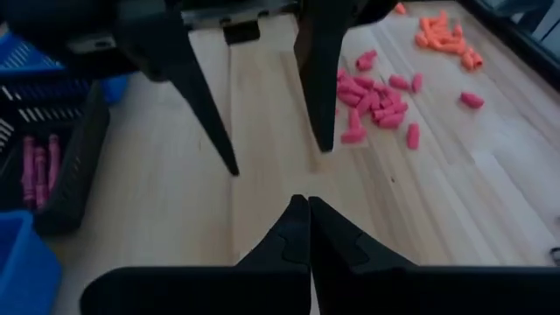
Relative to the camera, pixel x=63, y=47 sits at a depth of 4.9 in.
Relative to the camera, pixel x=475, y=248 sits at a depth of 8.6 in.
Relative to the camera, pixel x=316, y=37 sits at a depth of 5.3 in.
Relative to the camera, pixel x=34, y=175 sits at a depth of 9.8 in.
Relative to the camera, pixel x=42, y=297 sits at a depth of 7.0 in.
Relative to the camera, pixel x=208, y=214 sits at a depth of 9.2 in.
